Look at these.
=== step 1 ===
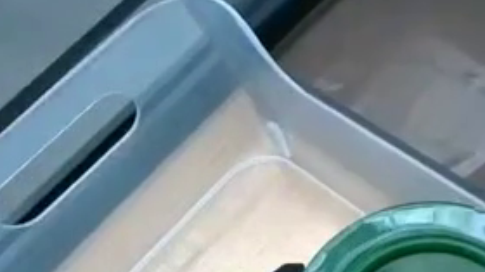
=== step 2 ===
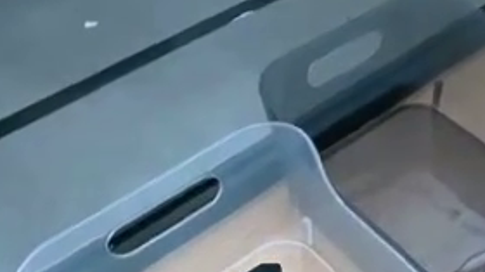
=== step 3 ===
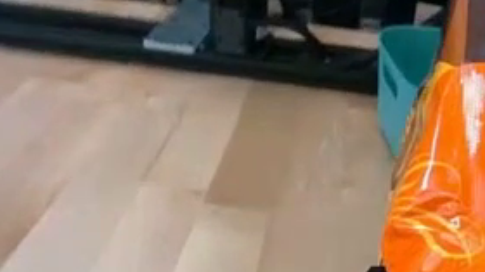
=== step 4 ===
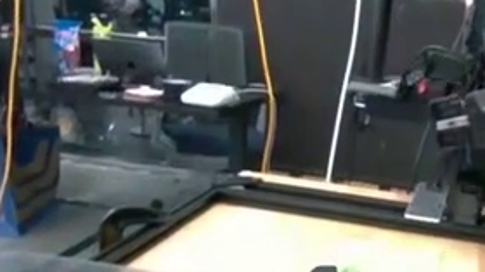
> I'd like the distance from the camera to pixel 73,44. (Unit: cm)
I'd estimate 285.1cm.
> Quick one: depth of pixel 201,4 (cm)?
Somewhere near 369.4cm.
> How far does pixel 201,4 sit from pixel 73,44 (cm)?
Roughly 107.0cm.
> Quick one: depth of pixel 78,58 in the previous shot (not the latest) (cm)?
Roughly 58.8cm.
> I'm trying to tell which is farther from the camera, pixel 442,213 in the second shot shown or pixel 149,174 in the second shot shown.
pixel 149,174 in the second shot shown
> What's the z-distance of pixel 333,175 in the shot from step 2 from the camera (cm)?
It's 34.4cm away.
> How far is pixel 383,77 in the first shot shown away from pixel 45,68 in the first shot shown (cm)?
It comes to 155.8cm.
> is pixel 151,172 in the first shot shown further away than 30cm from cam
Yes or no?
no
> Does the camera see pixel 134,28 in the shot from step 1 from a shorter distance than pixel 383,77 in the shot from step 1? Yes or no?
yes
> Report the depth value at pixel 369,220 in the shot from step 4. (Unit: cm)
Roughly 76.8cm from the viewpoint.
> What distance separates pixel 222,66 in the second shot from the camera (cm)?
Estimated at 173.7cm.
